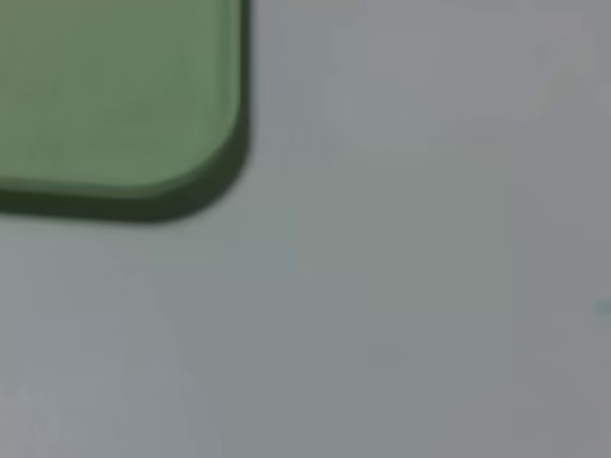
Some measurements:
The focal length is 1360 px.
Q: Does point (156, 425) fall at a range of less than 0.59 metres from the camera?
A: Yes.
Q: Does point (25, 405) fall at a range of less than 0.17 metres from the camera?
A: No.
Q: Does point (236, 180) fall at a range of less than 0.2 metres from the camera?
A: No.
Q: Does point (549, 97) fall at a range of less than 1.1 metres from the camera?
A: Yes.
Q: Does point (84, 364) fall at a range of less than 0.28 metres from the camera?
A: No.
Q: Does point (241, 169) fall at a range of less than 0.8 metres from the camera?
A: Yes.
